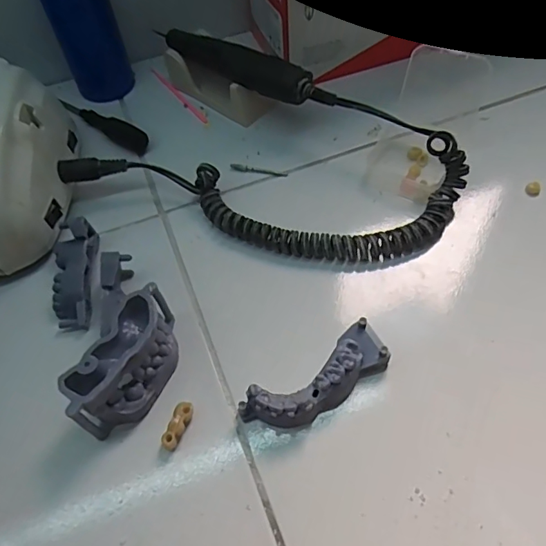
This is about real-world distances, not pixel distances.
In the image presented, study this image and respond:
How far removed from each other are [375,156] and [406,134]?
1.26 inches

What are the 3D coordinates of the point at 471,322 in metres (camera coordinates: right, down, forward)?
(0.120, 0.030, 0.300)

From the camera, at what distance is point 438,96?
16.19 inches

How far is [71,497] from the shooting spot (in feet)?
0.844

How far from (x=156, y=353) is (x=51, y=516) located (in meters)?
0.096

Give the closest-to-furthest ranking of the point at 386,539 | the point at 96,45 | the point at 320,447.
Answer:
1. the point at 386,539
2. the point at 320,447
3. the point at 96,45

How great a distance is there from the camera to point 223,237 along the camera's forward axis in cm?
34.5

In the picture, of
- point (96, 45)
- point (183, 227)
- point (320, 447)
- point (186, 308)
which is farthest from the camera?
point (96, 45)

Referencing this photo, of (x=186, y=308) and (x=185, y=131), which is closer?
(x=186, y=308)

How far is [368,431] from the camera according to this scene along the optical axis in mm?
269

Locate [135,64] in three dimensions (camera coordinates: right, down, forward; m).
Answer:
(-0.125, -0.190, 0.452)

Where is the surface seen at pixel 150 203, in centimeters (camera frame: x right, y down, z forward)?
(-9.0, -5.2, 36.7)

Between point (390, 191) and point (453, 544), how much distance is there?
223 mm

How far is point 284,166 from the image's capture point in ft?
1.243

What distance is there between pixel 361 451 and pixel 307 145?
0.233 m

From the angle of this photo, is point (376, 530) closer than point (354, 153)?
Yes

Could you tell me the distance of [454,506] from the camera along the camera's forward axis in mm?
246

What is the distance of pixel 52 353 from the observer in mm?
308

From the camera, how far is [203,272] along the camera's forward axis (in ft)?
1.080

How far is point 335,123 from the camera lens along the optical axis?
1.301 ft

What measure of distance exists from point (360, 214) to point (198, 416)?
17.5 cm

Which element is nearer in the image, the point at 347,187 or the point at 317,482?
the point at 317,482

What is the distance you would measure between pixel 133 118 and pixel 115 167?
8.7 centimetres
